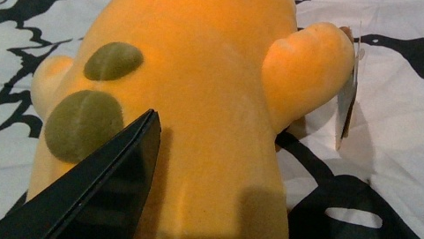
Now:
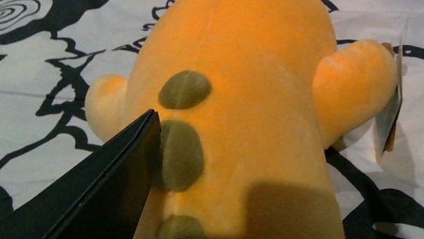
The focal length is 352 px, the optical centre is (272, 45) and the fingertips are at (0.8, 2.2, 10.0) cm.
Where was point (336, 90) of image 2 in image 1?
[286, 71]
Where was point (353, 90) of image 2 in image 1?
[304, 72]
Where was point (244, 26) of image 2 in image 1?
[191, 3]
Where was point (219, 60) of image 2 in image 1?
[157, 34]
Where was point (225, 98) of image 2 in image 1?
[156, 71]
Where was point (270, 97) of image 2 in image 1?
[208, 73]
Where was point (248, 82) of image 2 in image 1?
[185, 57]
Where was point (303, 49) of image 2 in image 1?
[255, 30]
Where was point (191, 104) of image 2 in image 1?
[116, 75]
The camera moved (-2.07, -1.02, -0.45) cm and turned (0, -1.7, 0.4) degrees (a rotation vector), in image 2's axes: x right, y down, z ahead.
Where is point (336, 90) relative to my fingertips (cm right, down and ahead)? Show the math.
Same point in image 1: (286, 71)
Lens distortion: small
With the camera's turn undone = (286, 71) rotated by (0, 1.7, -0.4) degrees = (297, 71)
Disparity in x = 297 - 336 = -39 px
Pixels from centre = 297 - 272 = 25 px
Depth = (focal length · move right - pixels from centre · move ahead) / disparity = (352 · (-2.07) - 25 · (-0.45)) / (-39) = (-728.64 - (-11.25)) / (-39) = -717.39 / (-39) = 18.4 cm
Right of the camera = (x - centre x) · depth / focal length = (336 - 272) · 18.4 / 352 = 3.3 cm
Down from the camera = (y - centre y) · depth / focal length = (90 - 45) · 18.4 / 352 = 2.4 cm
From the fingertips = (right, down, depth) - fingertips = (3.3, 2.4, 18.4) - (0.8, 2.2, 10.0) = (2.5, 0.2, 8.4) cm
Between the fingers? no
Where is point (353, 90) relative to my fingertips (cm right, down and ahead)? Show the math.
Same point in image 1: (304, 72)
Lens distortion: small
With the camera's turn undone = (304, 72) rotated by (0, 1.7, -0.4) degrees = (315, 72)
Disparity in x = 315 - 353 = -38 px
Pixels from centre = 315 - 272 = 43 px
Depth = (focal length · move right - pixels from centre · move ahead) / disparity = (352 · (-2.07) - 43 · (-0.45)) / (-38) = (-728.64 - (-19.35)) / (-38) = -709.29 / (-38) = 18.7 cm
Right of the camera = (x - centre x) · depth / focal length = (353 - 272) · 18.7 / 352 = 4.3 cm
Down from the camera = (y - centre y) · depth / focal length = (90 - 45) · 18.7 / 352 = 2.4 cm
From the fingertips = (right, down, depth) - fingertips = (4.3, 2.4, 18.7) - (0.8, 2.2, 10.0) = (3.5, 0.2, 8.7) cm
Between the fingers? no
